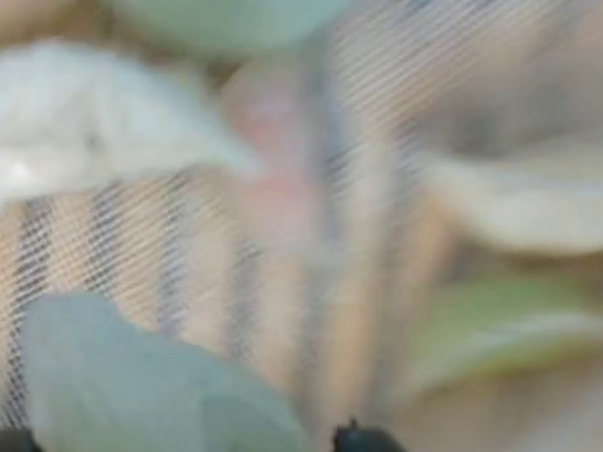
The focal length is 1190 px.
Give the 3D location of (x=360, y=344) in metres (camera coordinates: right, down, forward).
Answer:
(0.012, 0.025, 0.260)

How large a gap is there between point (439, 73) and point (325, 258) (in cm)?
4.5

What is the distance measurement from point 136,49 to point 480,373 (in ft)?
0.341

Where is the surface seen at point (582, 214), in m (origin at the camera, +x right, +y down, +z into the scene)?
(0.059, -0.002, 0.262)

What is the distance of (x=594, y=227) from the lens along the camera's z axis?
0.264m

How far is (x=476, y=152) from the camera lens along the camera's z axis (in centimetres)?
25.2

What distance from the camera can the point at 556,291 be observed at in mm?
268

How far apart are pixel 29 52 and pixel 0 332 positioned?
0.061 metres

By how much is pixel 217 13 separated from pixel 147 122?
26mm

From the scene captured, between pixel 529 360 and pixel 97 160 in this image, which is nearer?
pixel 97 160

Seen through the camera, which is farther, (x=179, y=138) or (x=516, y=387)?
(x=516, y=387)

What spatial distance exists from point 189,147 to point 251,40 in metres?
0.025

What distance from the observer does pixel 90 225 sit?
0.246m

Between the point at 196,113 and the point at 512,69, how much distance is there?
66 millimetres

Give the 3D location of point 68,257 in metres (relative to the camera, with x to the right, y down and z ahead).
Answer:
(-0.050, 0.007, 0.251)

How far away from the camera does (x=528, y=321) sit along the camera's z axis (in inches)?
10.52

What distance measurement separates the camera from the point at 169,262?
25.2 cm

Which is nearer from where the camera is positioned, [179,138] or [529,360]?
[179,138]

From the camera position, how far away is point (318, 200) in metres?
0.251

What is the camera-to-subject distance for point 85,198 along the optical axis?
0.250m

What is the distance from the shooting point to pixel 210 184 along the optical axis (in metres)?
0.243
